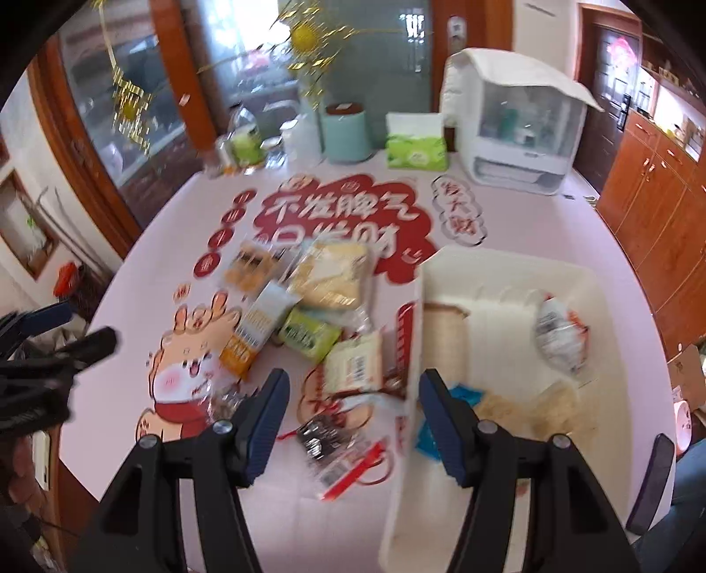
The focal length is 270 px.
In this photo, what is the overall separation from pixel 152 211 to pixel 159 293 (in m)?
1.19

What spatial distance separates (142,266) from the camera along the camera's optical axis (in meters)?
0.45

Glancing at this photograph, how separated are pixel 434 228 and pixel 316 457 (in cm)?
37.4

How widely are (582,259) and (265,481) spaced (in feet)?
1.94

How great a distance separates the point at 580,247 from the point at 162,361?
29.44 inches

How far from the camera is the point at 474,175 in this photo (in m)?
0.47

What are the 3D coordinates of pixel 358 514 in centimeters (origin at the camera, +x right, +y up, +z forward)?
(0.5, -20.8, 20.7)

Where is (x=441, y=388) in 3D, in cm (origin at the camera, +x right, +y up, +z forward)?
(3.5, -3.4, 10.0)

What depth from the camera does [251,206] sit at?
19.96 inches

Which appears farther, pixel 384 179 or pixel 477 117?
pixel 384 179

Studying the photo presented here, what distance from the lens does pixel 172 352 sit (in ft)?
1.07

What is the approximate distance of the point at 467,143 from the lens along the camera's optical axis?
1.443ft

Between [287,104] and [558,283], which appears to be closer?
[558,283]

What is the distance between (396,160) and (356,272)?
336 mm

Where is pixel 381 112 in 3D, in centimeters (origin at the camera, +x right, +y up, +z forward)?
(7.0, 48.3, 55.5)

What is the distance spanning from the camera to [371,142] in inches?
22.00

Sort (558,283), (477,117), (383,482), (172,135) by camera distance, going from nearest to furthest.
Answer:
1. (383,482)
2. (558,283)
3. (477,117)
4. (172,135)

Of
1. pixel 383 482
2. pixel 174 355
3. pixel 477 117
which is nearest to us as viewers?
pixel 383 482

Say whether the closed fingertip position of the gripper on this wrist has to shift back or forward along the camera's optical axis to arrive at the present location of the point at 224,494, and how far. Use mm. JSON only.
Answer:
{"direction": "back", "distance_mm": 80}

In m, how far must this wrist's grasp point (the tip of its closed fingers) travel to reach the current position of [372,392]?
0.14

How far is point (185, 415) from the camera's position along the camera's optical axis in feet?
0.90

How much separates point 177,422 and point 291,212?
1.316ft

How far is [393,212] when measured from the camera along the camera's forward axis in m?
0.45

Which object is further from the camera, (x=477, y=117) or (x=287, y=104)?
(x=287, y=104)

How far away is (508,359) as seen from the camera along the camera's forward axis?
0.28 metres

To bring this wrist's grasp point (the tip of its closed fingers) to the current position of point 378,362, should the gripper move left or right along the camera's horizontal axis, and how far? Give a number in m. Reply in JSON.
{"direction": "right", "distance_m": 0.023}

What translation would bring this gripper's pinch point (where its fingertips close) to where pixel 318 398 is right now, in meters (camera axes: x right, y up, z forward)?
(-0.040, -0.068, 0.152)
